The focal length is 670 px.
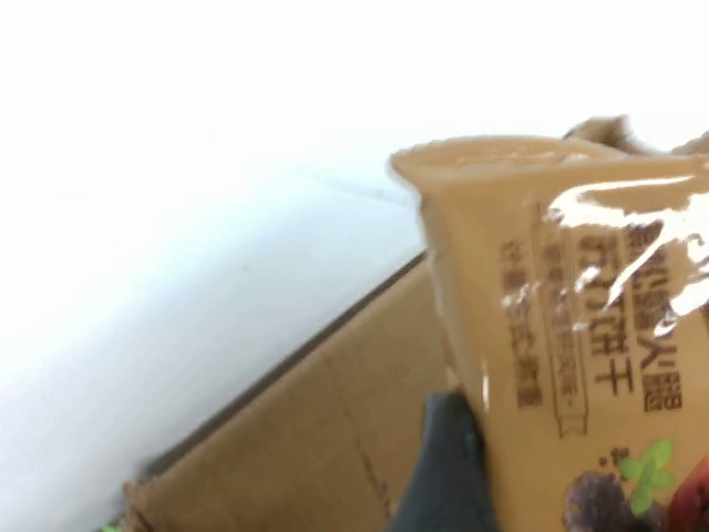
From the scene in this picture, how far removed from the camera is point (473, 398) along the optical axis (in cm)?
10.2

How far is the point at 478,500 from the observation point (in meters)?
0.078

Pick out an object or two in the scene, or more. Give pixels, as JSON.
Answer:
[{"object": "box wall", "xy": [300, 444]}, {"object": "packet", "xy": [576, 334]}]

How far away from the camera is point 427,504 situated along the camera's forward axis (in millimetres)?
78

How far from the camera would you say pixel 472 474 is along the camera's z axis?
83 mm

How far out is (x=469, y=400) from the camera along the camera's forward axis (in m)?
0.103
